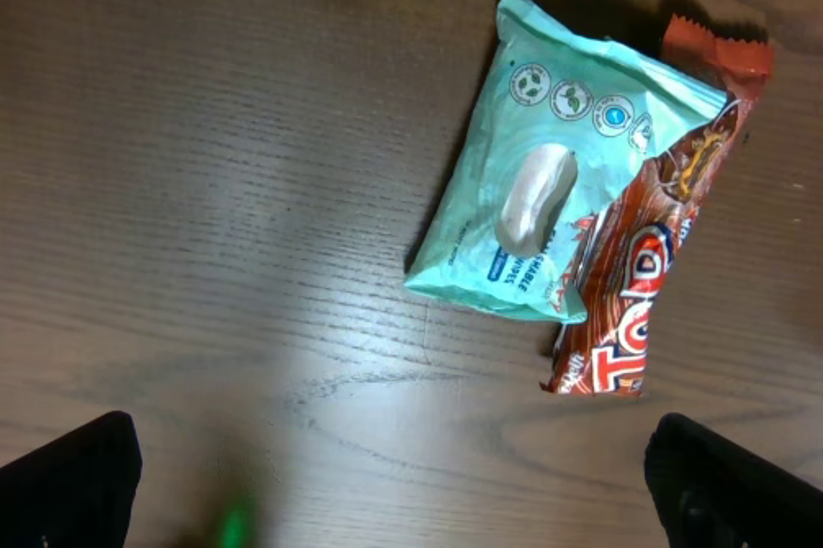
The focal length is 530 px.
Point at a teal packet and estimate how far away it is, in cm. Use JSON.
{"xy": [586, 107], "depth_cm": 17.9}
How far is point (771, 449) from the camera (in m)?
0.32
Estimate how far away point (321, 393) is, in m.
0.28
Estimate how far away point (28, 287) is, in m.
0.25
